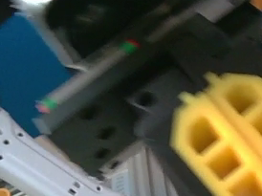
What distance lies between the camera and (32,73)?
2.346 feet

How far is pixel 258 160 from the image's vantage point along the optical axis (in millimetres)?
114

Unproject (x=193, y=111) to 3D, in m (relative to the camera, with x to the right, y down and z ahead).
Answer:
(0.020, 0.004, 0.122)

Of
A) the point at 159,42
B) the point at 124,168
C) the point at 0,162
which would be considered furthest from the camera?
the point at 124,168

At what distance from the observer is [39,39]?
2.244ft

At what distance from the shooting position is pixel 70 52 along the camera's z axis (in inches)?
5.41

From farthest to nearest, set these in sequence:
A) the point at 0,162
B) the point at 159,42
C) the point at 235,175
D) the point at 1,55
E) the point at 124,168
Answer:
the point at 124,168 → the point at 1,55 → the point at 0,162 → the point at 159,42 → the point at 235,175

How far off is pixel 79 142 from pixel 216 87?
0.053 metres

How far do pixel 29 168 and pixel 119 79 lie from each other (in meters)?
0.337

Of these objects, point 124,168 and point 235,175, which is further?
point 124,168

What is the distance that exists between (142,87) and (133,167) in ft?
2.091

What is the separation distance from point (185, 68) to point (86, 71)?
1.40 inches

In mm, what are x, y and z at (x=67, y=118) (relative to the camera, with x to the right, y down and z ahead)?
(-21, 7, 129)

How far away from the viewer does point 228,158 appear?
11.9 centimetres

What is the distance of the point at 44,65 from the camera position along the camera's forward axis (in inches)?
27.89

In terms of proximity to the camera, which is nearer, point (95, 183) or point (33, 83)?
point (95, 183)

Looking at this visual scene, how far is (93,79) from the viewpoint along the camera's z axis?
135mm

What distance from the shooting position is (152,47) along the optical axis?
0.444ft

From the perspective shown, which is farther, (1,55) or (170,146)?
(1,55)

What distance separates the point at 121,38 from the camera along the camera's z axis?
0.144 meters

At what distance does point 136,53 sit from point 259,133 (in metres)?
0.051

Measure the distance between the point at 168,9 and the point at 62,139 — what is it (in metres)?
0.064

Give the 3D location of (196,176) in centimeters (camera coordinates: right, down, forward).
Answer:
(2.0, 2.5, 11.5)
